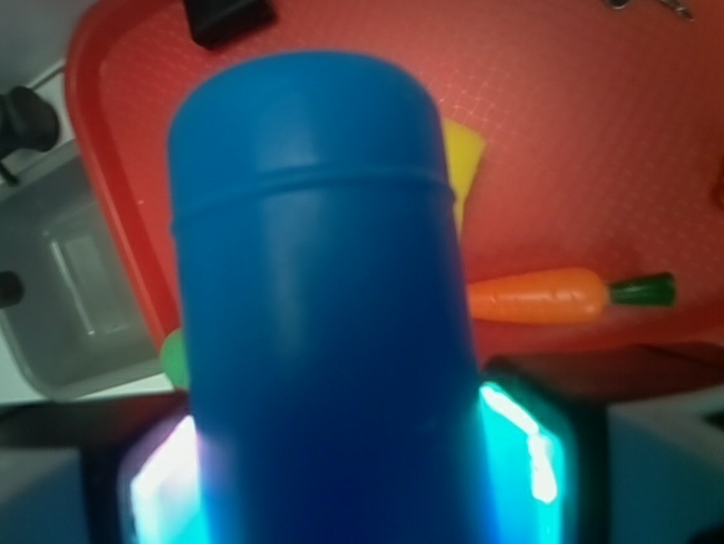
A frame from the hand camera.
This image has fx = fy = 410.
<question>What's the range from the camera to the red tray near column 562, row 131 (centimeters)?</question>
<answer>21.6</answer>
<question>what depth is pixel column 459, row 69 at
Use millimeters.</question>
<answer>218</answer>
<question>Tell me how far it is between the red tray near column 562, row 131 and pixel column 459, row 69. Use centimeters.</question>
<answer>6.4</answer>
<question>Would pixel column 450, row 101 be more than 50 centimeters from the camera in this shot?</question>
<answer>no</answer>
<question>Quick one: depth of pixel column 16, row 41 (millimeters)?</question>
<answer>232</answer>
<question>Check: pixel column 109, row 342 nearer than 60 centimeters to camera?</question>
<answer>yes</answer>
